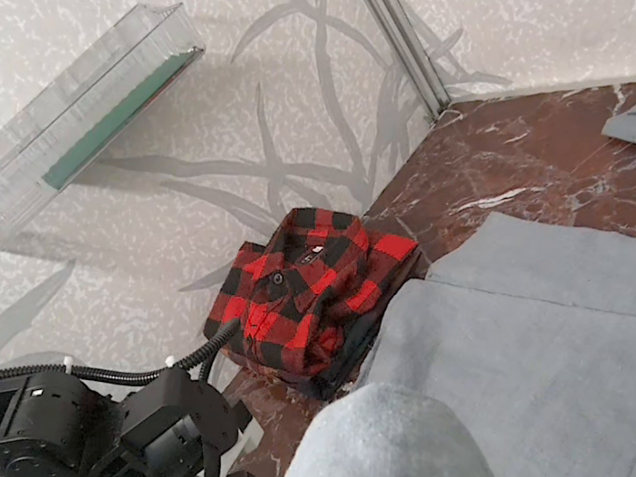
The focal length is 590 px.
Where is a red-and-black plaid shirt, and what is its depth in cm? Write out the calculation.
Pixel: (310, 281)
Opposite edges: (273, 369), (343, 213)
Apparent size = √((343 - 273)² + (369 - 213)²) = 171 px
Real size ≈ 20.4 cm
Distance from the camera = focal length × real size / apparent size = 590 × 20.4 / 171 = 70.4 cm
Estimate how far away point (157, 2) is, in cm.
77.3
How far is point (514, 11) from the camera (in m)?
0.786
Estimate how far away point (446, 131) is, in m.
0.901
